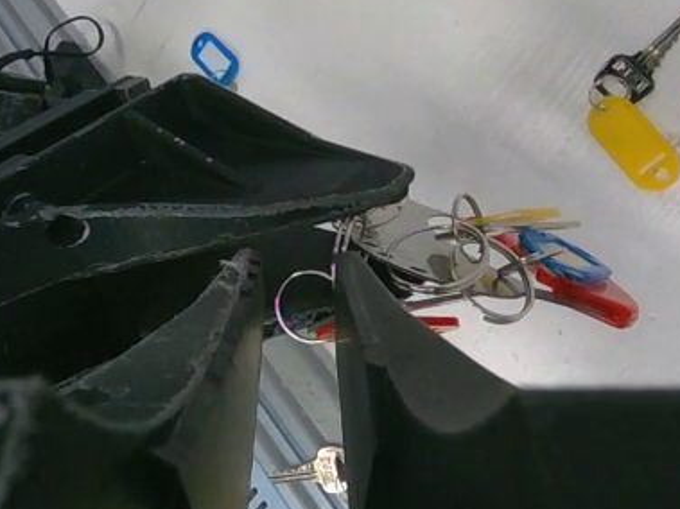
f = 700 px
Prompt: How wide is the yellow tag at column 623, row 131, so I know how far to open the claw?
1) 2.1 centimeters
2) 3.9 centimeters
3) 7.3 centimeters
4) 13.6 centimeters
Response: 1

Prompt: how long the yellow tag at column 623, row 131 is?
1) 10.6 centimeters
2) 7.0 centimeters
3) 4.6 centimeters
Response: 3

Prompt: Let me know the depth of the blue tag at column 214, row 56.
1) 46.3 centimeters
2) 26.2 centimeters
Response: 1

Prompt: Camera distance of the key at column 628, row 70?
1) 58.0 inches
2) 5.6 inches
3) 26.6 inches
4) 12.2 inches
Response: 4

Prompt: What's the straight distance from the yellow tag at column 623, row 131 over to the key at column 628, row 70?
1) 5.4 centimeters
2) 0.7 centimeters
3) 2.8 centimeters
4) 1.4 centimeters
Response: 3

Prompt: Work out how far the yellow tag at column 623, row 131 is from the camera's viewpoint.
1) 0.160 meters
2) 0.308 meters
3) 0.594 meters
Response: 2

